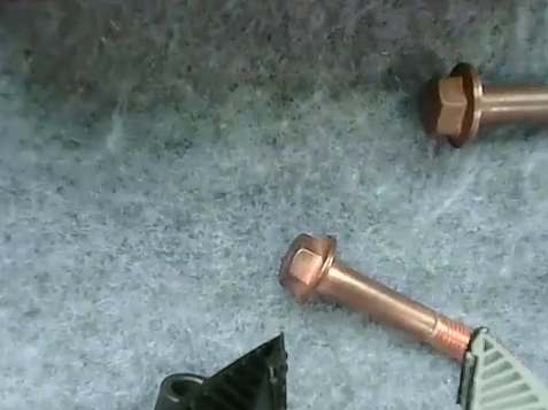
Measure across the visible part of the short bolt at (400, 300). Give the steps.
Real size ~ 5.8 cm
Endpoints: (284, 256), (465, 325)
Size in pixels = sqrt((465 - 284)**2 + (325 - 256)**2) = 194 px
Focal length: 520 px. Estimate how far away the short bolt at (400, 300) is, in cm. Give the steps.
Distance = focal length * real size / size in pixels = 520 * 5.8 / 194 = 15.5 cm
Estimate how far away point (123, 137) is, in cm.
13.9
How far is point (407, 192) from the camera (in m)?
0.14
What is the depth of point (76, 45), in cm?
13.3
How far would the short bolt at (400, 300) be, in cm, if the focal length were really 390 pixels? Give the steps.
Distance = focal length * real size / size in pixels = 390 * 5.8 / 194 = 11.7 cm
